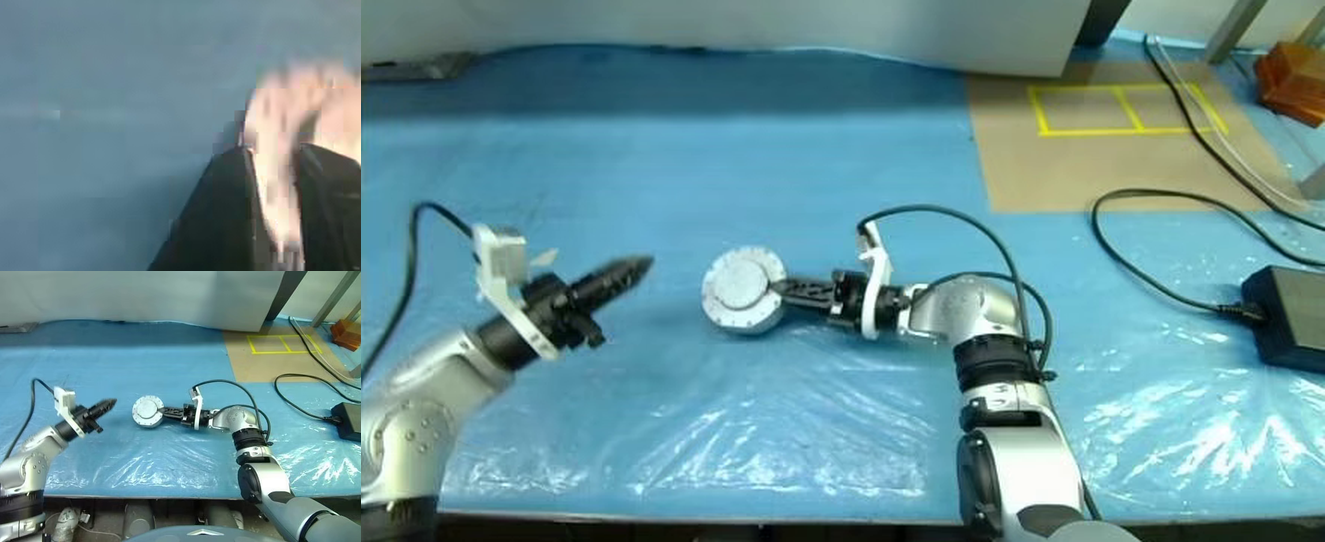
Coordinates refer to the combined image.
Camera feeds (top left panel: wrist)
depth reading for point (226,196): 7.9 cm
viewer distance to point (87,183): 21.1 cm
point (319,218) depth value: 7.7 cm
